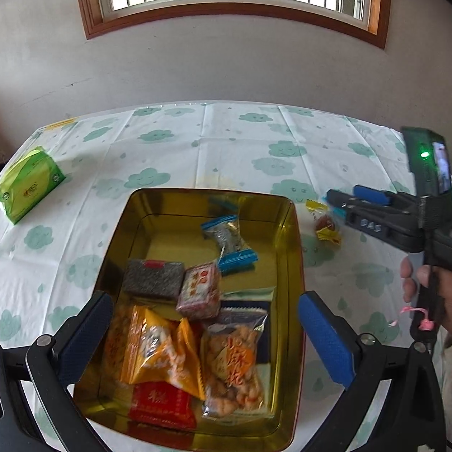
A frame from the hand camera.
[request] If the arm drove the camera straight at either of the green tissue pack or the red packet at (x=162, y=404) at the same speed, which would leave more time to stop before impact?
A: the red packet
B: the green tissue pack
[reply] B: the green tissue pack
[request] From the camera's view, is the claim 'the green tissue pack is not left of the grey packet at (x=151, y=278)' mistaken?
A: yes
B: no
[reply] A: yes
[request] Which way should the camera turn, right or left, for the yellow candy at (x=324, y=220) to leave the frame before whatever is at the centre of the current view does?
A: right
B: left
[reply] B: left
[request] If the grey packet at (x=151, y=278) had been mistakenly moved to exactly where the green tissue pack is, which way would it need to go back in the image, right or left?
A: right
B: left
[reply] A: right
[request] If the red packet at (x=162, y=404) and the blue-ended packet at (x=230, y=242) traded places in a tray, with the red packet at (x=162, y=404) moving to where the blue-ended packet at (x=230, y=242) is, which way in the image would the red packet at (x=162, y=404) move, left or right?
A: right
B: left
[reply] A: right
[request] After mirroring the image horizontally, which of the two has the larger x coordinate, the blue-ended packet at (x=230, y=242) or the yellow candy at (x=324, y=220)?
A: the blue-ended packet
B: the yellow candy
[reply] A: the blue-ended packet
